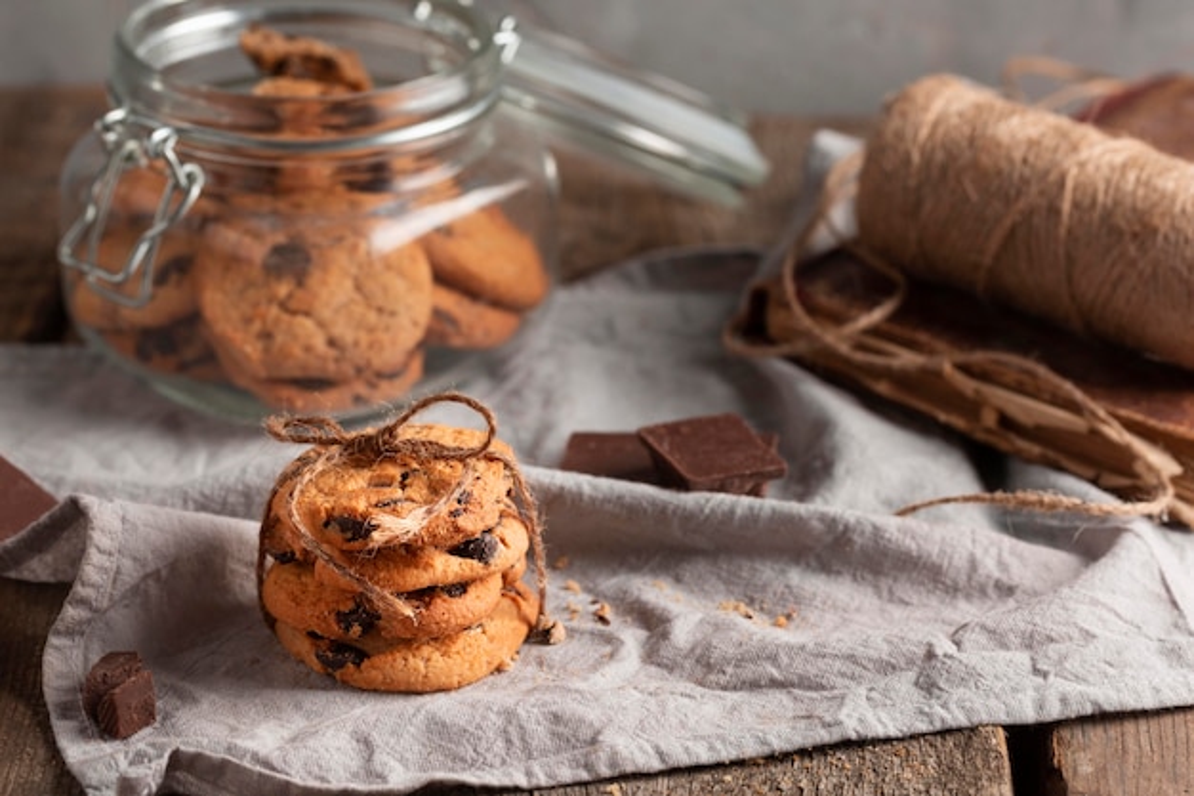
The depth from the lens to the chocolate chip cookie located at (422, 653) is 56.1cm.
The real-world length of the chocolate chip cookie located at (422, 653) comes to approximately 5.6cm.
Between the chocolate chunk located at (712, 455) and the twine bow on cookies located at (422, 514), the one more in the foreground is the twine bow on cookies.
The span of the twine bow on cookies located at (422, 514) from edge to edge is 6.6cm.
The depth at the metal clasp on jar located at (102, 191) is 67.1cm.
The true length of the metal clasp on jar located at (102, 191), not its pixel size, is 4.9cm.
